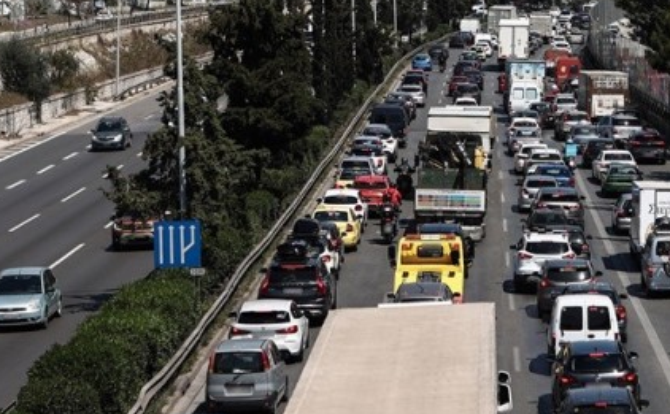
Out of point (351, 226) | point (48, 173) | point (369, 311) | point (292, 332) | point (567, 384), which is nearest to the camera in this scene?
point (369, 311)

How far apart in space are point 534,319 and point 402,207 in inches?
906

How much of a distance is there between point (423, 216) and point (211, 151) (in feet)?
40.8

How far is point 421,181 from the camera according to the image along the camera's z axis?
56956mm

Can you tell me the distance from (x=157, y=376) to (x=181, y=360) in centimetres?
222

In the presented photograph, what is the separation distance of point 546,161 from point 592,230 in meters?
11.1

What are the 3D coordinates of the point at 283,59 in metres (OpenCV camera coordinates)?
(-1.53, -4.40, 55.73)

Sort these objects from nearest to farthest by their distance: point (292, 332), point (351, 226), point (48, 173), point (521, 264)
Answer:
point (292, 332) < point (521, 264) < point (351, 226) < point (48, 173)

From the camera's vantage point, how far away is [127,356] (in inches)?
1263

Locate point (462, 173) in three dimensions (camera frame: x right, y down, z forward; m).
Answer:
(3.90, -1.02, 56.86)

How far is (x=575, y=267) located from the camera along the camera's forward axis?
4310cm

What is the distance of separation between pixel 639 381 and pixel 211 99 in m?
18.9

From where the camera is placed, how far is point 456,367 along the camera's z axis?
21024 mm

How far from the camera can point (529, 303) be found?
45.6m

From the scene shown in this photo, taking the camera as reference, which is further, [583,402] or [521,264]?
[521,264]

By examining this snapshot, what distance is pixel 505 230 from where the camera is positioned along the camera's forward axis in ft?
195

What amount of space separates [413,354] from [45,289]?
23.6m

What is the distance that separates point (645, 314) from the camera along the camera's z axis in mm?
43322

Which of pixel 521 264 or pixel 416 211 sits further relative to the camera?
pixel 416 211

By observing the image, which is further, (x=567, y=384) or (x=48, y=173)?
(x=48, y=173)

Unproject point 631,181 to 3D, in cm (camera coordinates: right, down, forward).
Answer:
(1064, -91, 6653)

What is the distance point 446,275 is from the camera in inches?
1667

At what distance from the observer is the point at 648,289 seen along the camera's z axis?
45781 millimetres
